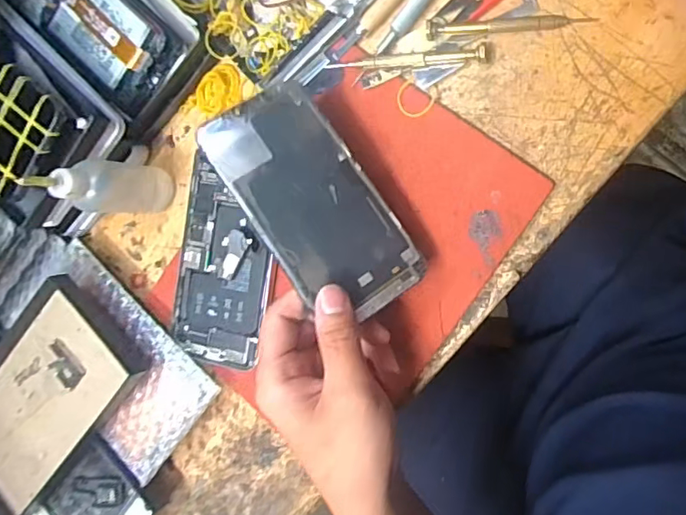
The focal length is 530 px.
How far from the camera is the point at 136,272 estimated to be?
1.504ft

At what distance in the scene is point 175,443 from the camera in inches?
16.52

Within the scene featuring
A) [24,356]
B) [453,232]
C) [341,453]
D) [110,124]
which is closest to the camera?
[341,453]

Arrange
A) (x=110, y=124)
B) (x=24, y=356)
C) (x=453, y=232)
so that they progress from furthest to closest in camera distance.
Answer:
(x=24, y=356)
(x=110, y=124)
(x=453, y=232)

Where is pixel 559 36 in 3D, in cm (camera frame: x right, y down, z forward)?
(14.1, -14.5, 31.6)

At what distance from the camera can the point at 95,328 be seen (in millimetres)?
424

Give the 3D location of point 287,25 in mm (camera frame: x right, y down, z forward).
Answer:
(-39, -173, 393)

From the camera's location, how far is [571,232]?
19.24 inches

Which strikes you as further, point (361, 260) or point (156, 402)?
point (156, 402)

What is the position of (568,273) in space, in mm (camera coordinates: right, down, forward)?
(218, 15, 484)

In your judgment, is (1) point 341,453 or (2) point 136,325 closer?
(1) point 341,453

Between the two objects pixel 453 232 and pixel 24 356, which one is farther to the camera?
pixel 24 356

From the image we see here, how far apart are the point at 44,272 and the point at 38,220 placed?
0.063 m

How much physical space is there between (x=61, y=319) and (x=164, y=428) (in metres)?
0.109

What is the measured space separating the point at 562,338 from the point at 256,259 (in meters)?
0.280

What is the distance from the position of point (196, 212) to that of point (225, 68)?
0.111 meters

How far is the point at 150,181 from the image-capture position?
44.1cm

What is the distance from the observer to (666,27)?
0.942 ft

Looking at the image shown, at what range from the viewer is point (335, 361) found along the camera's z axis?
312 millimetres

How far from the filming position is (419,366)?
36.3 centimetres

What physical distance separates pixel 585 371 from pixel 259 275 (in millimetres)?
279

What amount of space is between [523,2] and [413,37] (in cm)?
7.8

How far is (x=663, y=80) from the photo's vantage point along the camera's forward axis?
0.290 metres
